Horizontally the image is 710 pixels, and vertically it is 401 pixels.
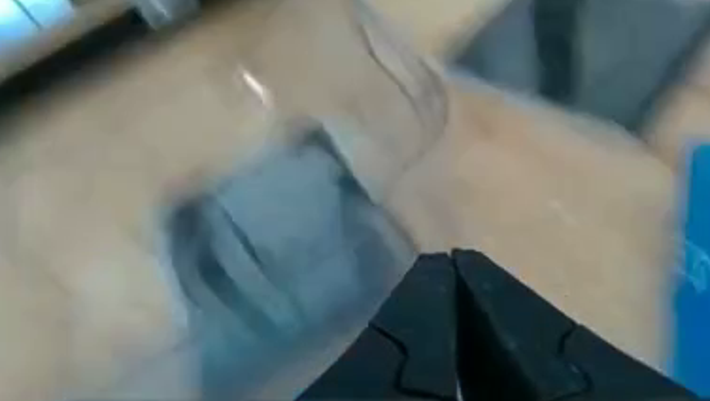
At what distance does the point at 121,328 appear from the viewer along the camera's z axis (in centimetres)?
34.9

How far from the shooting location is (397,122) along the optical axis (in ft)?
1.25

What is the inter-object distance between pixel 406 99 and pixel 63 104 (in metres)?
0.29

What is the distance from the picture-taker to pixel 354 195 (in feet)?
1.17

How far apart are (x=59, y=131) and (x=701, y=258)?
17.47 inches

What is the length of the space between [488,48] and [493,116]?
61mm

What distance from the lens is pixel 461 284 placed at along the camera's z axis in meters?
0.09

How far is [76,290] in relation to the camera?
1.231 feet

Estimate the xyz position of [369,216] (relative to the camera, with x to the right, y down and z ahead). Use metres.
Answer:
(0.009, 0.009, 0.343)

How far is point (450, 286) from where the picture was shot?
3.52 inches

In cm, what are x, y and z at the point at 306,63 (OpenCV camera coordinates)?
(-3.4, -10.0, 44.3)

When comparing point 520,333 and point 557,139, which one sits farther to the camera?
point 557,139

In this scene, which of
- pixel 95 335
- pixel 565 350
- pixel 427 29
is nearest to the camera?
pixel 565 350

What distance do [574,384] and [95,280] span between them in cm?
36.2

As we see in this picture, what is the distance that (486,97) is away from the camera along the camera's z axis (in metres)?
0.37

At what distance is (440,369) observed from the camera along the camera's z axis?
0.07 metres

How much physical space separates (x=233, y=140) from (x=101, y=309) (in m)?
0.13

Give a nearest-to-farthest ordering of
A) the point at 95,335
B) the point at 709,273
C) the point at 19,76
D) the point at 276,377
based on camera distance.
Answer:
1. the point at 709,273
2. the point at 276,377
3. the point at 95,335
4. the point at 19,76

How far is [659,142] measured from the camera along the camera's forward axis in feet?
1.03

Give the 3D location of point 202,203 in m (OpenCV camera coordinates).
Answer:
(-0.094, 0.001, 0.387)

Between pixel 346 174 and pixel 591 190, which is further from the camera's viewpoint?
pixel 346 174

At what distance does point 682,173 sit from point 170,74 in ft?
1.21

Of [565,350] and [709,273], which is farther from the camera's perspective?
[709,273]
